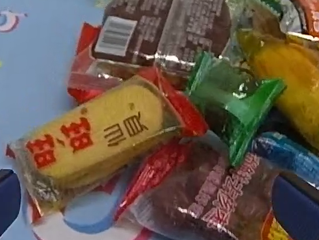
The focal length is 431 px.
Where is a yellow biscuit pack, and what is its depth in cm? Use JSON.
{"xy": [95, 139], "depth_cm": 22.0}
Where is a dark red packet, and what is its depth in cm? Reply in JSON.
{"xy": [216, 209], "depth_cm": 19.7}
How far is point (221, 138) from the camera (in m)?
0.225
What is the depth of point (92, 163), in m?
0.214
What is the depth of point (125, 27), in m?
0.278
